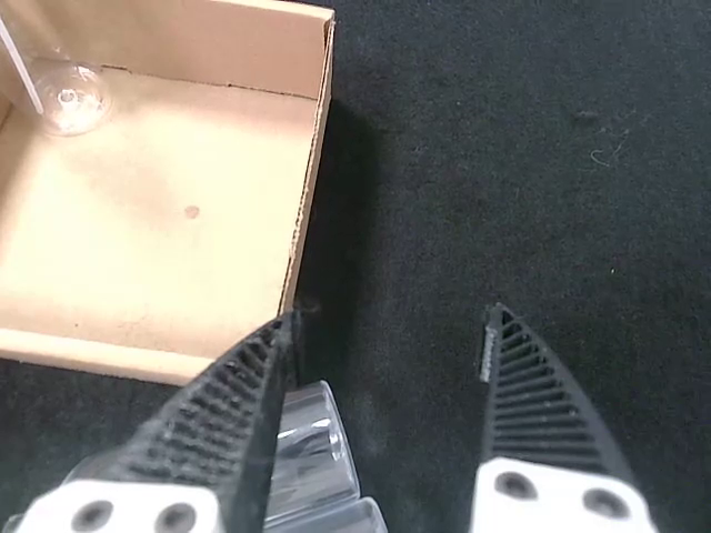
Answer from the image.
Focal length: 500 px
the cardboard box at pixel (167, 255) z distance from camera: 223 mm
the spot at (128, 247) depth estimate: 225 mm
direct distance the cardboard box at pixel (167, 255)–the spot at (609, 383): 195 mm
